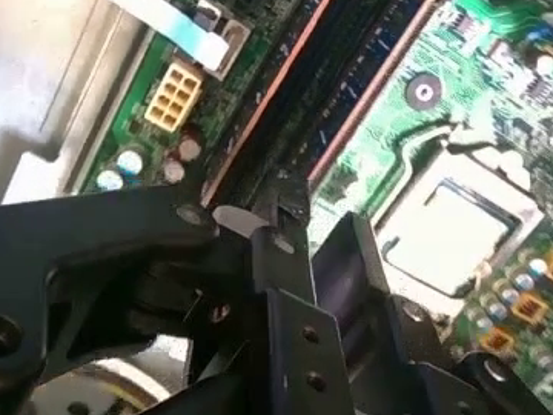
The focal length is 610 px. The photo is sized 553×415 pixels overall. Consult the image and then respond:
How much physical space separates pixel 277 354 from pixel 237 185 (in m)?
0.110

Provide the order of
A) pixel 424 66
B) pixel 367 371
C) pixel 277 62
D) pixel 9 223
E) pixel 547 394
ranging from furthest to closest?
1. pixel 547 394
2. pixel 424 66
3. pixel 277 62
4. pixel 367 371
5. pixel 9 223

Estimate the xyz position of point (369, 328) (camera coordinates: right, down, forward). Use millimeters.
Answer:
(18, 24, 117)

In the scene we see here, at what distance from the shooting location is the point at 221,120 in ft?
0.625

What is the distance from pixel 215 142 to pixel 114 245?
0.103 m

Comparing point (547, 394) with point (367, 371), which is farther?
point (547, 394)

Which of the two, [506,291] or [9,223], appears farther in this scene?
[506,291]

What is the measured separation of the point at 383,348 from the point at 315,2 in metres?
0.096

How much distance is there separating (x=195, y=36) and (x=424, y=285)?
119 millimetres

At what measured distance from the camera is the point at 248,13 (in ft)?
0.598

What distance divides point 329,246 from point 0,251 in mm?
85

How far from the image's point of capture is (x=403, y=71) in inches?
7.58

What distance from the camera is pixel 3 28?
0.202 m

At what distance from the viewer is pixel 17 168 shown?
20.9 centimetres

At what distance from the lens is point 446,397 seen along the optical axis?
0.090 meters

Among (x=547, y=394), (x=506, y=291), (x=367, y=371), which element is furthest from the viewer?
(x=547, y=394)

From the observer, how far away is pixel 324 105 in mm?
182

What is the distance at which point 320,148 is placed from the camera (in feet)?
0.578

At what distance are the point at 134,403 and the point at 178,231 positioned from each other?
0.163 meters

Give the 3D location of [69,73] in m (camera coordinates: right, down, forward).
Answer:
(-0.069, -0.044, 0.207)

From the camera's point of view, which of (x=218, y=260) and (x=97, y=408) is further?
(x=97, y=408)

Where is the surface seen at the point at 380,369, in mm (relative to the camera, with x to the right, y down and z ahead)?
(18, 29, 105)

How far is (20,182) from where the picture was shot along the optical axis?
211mm
